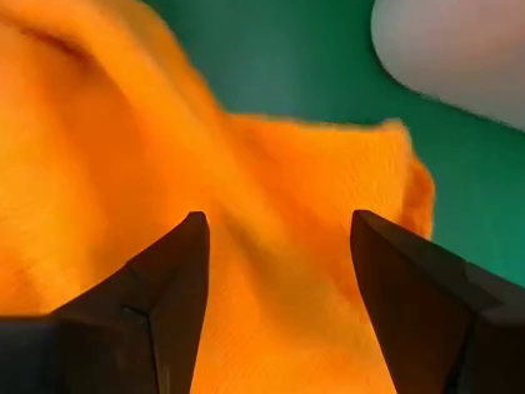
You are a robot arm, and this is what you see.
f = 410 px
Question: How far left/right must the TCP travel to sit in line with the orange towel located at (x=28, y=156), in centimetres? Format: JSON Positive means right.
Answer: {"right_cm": -6.6}

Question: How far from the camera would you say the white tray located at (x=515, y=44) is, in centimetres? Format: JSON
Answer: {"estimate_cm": 9.0}

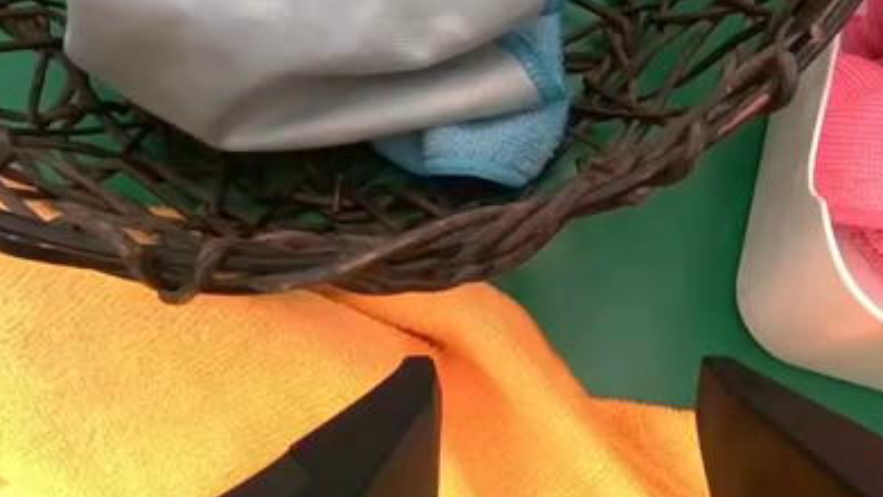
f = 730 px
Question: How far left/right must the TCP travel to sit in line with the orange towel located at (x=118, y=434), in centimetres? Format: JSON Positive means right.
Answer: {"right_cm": -10.9}

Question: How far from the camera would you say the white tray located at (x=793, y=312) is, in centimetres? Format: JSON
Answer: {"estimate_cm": 20.3}

